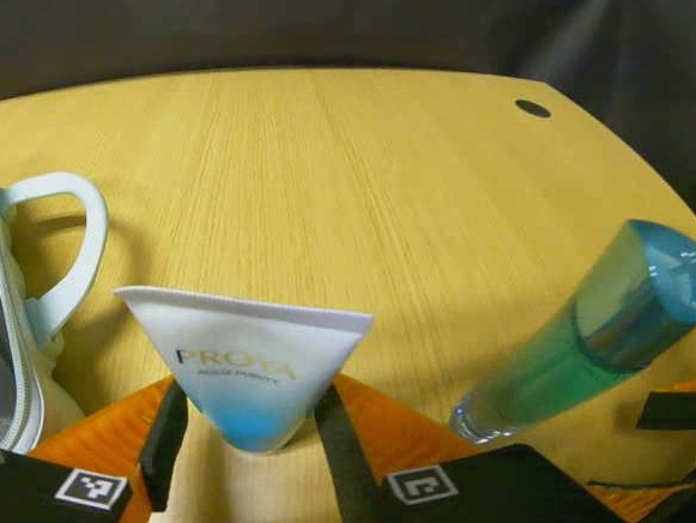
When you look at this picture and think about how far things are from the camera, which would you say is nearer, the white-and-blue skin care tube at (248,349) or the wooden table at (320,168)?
The closer one is the white-and-blue skin care tube.
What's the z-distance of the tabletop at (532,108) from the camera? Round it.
47 cm.
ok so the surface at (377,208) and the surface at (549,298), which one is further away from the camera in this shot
I'd go with the surface at (377,208).
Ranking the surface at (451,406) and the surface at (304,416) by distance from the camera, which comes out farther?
The surface at (451,406) sits farther back.
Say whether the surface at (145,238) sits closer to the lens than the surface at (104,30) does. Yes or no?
Yes.
